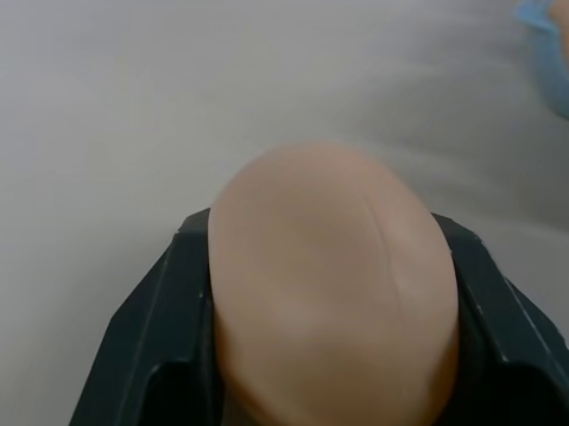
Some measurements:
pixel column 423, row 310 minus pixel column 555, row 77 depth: -6.9 centimeters
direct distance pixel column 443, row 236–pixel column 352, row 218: 1.6 centimeters
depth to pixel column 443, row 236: 7.2 centimeters
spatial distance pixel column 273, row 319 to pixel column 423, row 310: 2.0 centimeters
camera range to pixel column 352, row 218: 6.6 centimeters
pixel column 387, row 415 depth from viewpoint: 5.9 centimeters
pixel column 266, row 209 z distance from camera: 6.8 centimeters
